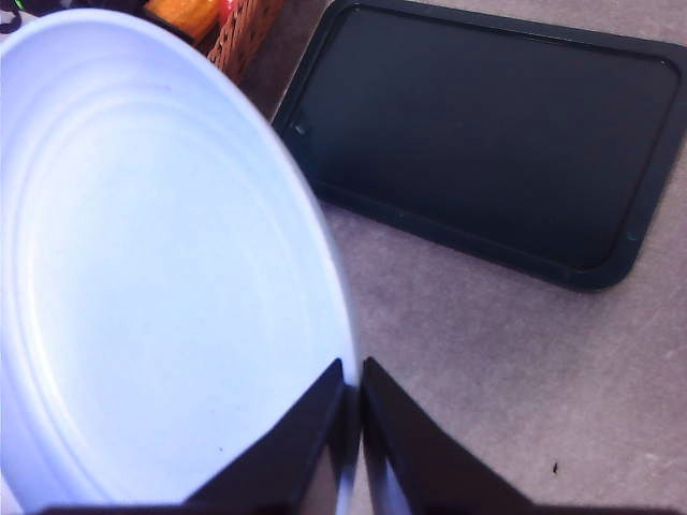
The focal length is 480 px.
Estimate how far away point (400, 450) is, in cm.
7.7
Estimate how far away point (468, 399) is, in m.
0.291
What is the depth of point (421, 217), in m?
0.324
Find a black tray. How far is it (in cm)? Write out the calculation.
Pixel: (516, 142)
Endpoints: (304, 56), (664, 180)
Size in pixels = √((664 − 304)² + (180 − 56)²) = 381 px
Actual size ≈ 26.9 cm
Distance from the camera = focal length × actual size / size in pixels = 480 × 26.9 / 381 = 33.9 cm
